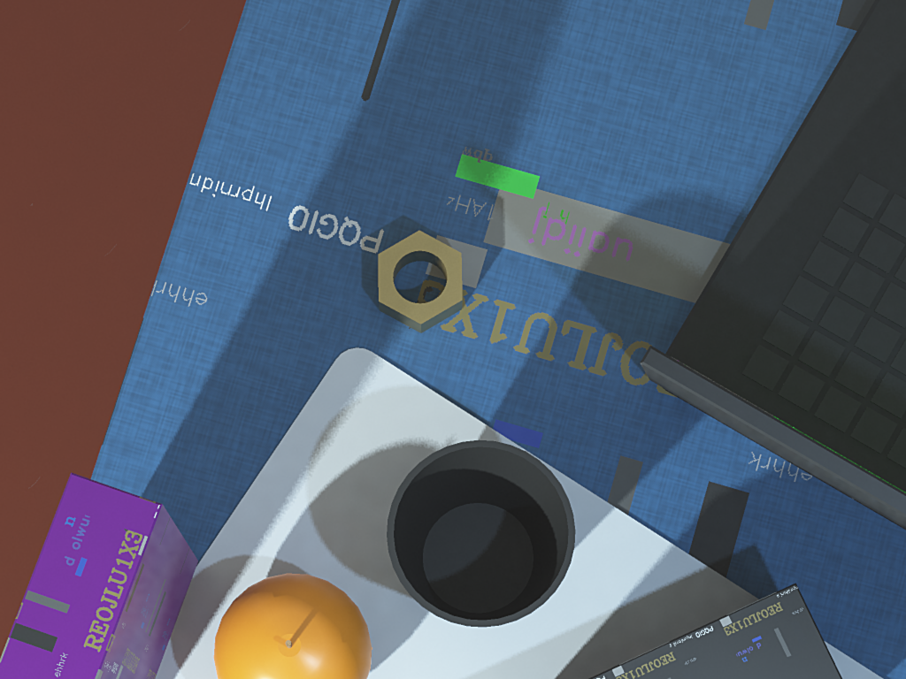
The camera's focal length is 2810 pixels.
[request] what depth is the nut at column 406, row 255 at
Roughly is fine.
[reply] 1.3 meters
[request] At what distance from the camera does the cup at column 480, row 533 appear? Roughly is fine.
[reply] 1.3 meters
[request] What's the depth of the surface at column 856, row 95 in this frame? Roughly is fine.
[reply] 1.3 meters
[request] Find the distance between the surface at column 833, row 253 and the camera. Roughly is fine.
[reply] 1.3 meters
